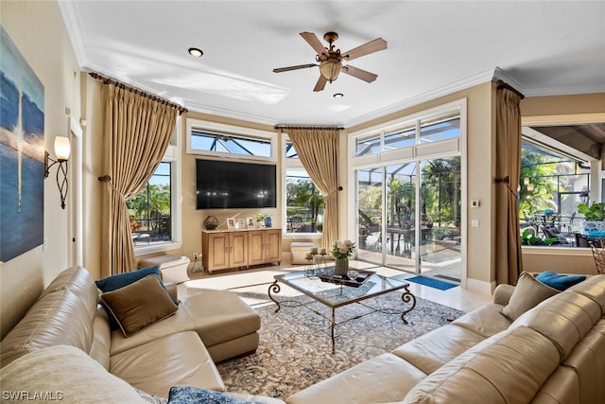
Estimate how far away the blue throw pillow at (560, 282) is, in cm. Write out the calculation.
Edges: (536, 275), (583, 281)
Physical size: about 34.5 cm
Size in the image = sqrt((583 - 536)^2 + (281 - 275)^2) = 47 px
Focal length: about 270 px
Depth = focal length * physical size / size in the image = 270 * 34.5 / 47 = 198.2 cm
